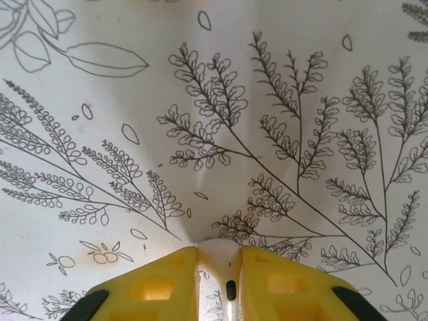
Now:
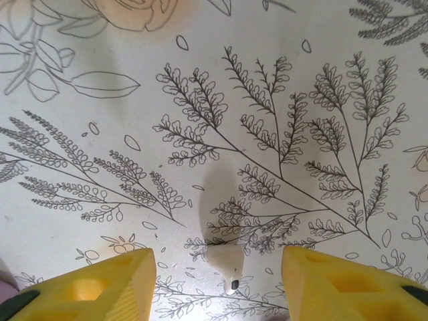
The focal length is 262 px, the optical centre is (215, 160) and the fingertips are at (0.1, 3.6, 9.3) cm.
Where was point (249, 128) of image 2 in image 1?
[268, 131]
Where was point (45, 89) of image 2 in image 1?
[35, 57]
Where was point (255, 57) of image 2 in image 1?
[287, 49]
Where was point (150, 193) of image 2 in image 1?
[144, 196]
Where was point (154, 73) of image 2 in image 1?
[167, 53]
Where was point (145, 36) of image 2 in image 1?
[161, 7]
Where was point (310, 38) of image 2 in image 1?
[353, 33]
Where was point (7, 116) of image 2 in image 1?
out of view
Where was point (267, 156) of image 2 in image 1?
[284, 166]
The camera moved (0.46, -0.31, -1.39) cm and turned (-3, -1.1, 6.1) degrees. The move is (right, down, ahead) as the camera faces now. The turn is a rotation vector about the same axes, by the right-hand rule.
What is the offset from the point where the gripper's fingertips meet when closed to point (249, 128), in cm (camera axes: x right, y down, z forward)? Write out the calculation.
In image 1: (268, 131)
Lens distortion: small
With the camera's turn undone = (268, 131) rotated by (3, 1.1, -6.1) degrees = (270, 111)
Disparity in x = 270 - 249 = 21 px
Pixels from centre = 270 - 215 = 55 px
Depth = (focal length × move right - pixels from centre × move ahead) / disparity = (262 × 0.46 - 55 × (-1.39)) / 21 = (120.52 - (-76.45)) / 21 = 196.97 / 21 = 9.4 cm
Right of the camera = (x - centre x) × depth / focal length = (249 - 215) × 9.4 / 262 = 1.2 cm
Down from the camera = (y - centre y) × depth / focal length = (128 - 160) × 9.4 / 262 = -1.1 cm
From the fingertips = (right, down, depth) - fingertips = (1.2, -1.1, 9.4) - (0.1, 3.6, 9.3) = (1.1, -4.7, 0.1) cm
Would the fingertips close on that exact spot? no
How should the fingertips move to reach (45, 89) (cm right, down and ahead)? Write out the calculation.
In image 1: (35, 57)
Lens distortion: small
With the camera's turn undone = (35, 57) rotated by (3, 1.1, -6.1) degrees = (28, 62)
Disparity in y = 62 - 89 = -27 px
Pixels from centre = 62 - 160 = -98 px
Depth = (focal length × move down - pixels from centre × move ahead) / disparity = (262 × (-0.31) - (-98) × (-1.39)) / (-27) = (-81.22 - 136.22) / (-27) = -217.44 / (-27) = 8.1 cm
Right of the camera = (x - centre x) × depth / focal length = (45 - 215) × 8.1 / 262 = -5.3 cm
Down from the camera = (y - centre y) × depth / focal length = (89 - 160) × 8.1 / 262 = -2.2 cm
From the fingertips = (right, down, depth) - fingertips = (-5.3, -2.2, 8.1) - (0.1, 3.6, 9.3) = (-5.4, -5.8, -1.2) cm
Would the fingertips close on that exact spot? no
